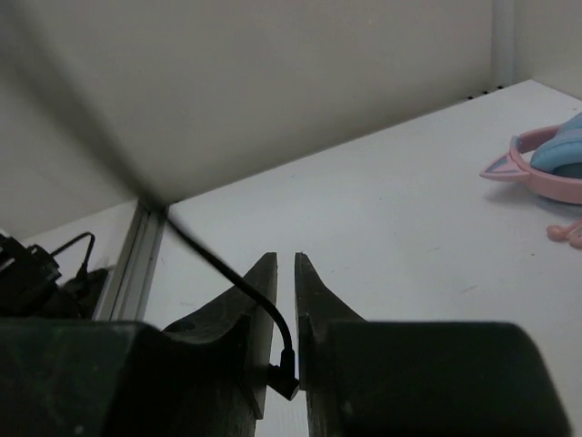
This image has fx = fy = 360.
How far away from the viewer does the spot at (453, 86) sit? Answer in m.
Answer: 0.681 m
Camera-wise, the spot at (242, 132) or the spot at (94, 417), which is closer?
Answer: the spot at (94, 417)
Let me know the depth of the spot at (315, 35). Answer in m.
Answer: 0.597 m
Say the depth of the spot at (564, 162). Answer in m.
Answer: 0.366 m
